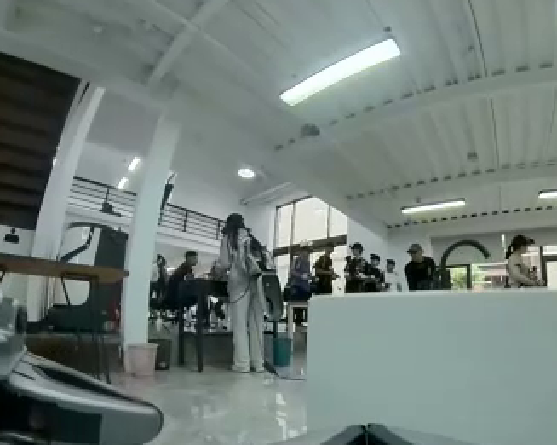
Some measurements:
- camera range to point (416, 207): 4.45 m
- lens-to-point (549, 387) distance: 0.12 m
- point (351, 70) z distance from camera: 2.22 m
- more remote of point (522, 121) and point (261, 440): point (522, 121)
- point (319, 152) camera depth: 4.08 m
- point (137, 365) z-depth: 2.08 m
